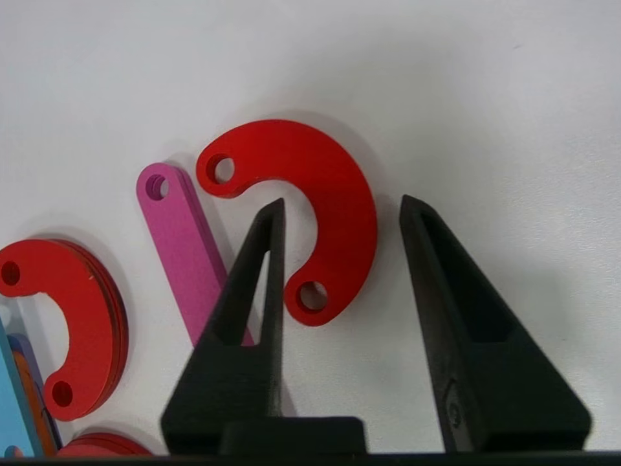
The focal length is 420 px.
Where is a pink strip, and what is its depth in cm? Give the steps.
Location: (174, 214)
Endpoints: (160, 259), (213, 239)
Apparent size = sqrt((213 - 160)^2 + (259 - 239)^2) = 57 px
Actual size ≈ 1.9 cm
Depth = focal length * actual size / apparent size = 420 * 1.9 / 57 = 14.0 cm
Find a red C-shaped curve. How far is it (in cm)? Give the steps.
Location: (39, 266)
Endpoints: (35, 239), (104, 400)
Apparent size = sqrt((104 - 35)^2 + (400 - 239)^2) = 175 px
Actual size ≈ 6.3 cm
Depth = focal length * actual size / apparent size = 420 * 6.3 / 175 = 15.1 cm
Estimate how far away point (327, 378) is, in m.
0.127
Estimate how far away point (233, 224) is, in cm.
13.6
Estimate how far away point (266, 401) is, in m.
0.068
